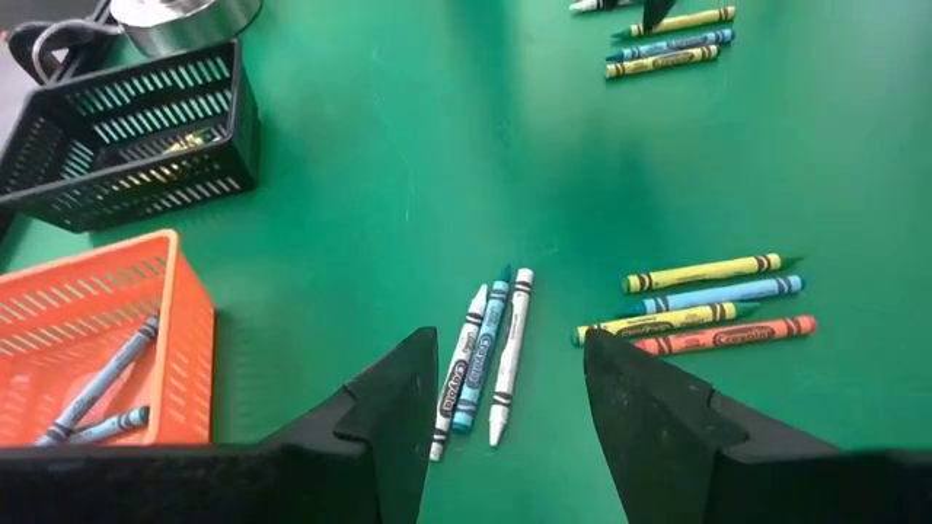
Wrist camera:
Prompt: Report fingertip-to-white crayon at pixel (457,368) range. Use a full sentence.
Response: Measured at the fingertips, my distance to the white crayon at pixel (457,368) is 126 millimetres.

